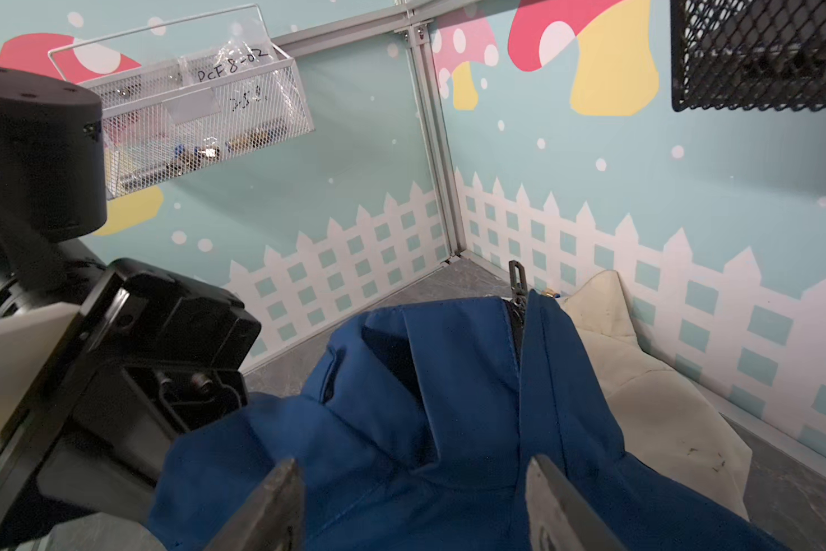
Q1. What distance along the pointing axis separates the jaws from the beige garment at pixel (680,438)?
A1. About 0.174 m.

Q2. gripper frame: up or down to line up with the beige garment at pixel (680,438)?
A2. You'd move down.

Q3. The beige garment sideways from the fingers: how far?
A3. 0.230 m right, more or less.

